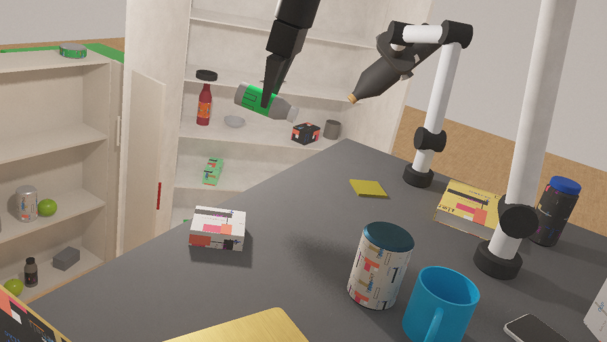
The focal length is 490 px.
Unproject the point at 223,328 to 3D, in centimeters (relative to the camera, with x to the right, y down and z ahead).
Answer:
(-9.9, 19.3, 59.9)

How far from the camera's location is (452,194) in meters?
1.065

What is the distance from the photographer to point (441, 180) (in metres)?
1.199

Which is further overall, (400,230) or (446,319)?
(400,230)

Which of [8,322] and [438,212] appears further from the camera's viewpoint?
[438,212]

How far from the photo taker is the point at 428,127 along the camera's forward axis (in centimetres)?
109.5

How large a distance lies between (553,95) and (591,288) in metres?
0.382

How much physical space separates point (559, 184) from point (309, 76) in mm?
1675

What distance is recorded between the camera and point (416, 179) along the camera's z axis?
3.682 feet

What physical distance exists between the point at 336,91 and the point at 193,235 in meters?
1.743

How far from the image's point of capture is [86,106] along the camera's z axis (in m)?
1.883

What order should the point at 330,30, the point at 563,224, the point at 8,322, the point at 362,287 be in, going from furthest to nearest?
the point at 330,30 → the point at 563,224 → the point at 362,287 → the point at 8,322

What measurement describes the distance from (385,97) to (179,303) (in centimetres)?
157.5

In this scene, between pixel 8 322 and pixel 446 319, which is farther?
pixel 446 319

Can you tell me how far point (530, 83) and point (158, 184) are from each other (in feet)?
4.450

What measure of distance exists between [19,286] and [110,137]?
25.38 inches

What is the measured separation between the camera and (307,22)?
0.807 meters

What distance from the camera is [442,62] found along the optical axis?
1062mm

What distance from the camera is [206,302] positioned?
65.0cm

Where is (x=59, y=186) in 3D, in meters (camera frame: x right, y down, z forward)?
(-0.976, 0.064, 1.946)

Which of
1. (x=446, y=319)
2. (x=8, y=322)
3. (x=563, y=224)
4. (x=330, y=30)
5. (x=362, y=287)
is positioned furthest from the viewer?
(x=330, y=30)

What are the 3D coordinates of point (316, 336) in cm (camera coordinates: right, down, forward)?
(1.6, 21.5, 63.4)

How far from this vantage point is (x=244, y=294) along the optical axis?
2.234 feet
